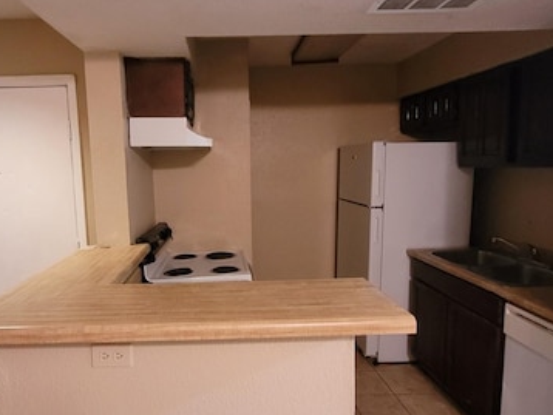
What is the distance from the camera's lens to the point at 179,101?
6.61 ft

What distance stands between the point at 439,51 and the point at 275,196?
1.78 meters

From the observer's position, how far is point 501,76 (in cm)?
261

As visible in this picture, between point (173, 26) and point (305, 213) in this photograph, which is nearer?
point (173, 26)

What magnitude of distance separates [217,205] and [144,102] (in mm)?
967

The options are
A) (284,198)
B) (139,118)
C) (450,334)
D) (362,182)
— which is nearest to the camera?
(139,118)

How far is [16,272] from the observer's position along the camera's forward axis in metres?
2.30

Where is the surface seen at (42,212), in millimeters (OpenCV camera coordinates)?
(-1546, 29, 2289)

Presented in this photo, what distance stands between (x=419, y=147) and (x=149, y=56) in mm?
2059

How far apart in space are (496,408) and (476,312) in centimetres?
50

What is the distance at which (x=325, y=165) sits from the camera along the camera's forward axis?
3745 millimetres

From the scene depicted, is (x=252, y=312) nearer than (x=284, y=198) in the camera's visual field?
Yes

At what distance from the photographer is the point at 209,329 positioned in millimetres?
1013

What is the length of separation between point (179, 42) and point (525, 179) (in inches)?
97.5

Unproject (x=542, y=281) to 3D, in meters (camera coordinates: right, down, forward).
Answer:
(1.57, 0.45, 2.56)

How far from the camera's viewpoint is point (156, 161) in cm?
264

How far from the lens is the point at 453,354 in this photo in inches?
103

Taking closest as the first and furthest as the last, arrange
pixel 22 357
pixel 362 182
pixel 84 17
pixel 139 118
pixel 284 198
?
pixel 22 357
pixel 84 17
pixel 139 118
pixel 362 182
pixel 284 198

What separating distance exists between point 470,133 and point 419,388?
1.83 meters

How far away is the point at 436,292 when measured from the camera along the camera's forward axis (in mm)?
2822

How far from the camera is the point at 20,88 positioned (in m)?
2.19

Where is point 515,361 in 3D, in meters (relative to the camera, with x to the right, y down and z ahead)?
(1.17, 0.78, 2.11)

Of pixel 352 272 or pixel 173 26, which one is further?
pixel 352 272
